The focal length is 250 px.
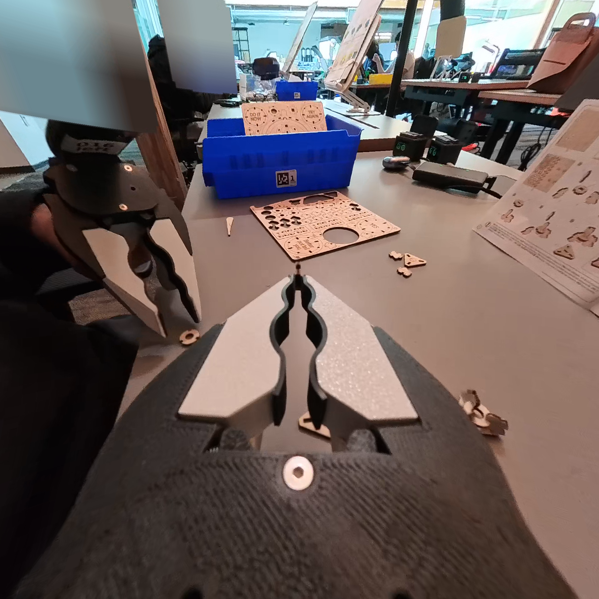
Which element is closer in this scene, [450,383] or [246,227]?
[450,383]

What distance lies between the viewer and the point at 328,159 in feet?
1.54

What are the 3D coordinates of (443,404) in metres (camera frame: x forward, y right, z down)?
(0.067, 0.038, 0.028)

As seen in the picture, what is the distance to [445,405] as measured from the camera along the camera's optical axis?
0.220 ft

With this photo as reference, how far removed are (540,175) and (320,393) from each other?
0.43m

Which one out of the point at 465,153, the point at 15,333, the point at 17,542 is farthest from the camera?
the point at 465,153

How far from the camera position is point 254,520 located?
0.143 feet

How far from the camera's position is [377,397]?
6.9 centimetres

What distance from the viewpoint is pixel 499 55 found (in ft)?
14.53

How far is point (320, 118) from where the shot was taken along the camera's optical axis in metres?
0.58

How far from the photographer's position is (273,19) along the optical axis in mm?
4620

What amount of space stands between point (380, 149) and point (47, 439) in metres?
0.91

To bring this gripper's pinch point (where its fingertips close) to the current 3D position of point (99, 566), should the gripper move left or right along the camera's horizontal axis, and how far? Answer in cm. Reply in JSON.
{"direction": "left", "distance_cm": 3.1}

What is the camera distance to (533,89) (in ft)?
5.38

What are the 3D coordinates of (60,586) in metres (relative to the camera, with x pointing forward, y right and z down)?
(0.038, -0.036, 0.044)

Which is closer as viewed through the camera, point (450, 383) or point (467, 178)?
point (450, 383)

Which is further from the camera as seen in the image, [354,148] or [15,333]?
[354,148]

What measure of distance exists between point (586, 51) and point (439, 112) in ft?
5.12

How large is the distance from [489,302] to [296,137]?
0.38 metres

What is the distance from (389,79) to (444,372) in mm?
4551

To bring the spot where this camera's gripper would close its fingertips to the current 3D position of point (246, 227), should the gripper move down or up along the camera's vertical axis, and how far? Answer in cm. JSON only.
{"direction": "up", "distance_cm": 10.0}

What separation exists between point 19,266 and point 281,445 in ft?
1.03

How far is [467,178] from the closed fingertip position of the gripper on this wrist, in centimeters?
51.1

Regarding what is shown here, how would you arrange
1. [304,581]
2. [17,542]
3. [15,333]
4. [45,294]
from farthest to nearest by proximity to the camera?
1. [45,294]
2. [15,333]
3. [17,542]
4. [304,581]

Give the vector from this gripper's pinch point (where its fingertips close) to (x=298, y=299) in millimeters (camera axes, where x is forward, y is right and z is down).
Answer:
(114, -2, 15)

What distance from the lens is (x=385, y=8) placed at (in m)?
4.42

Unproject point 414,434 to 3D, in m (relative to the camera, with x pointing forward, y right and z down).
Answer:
(0.060, 0.028, 0.032)
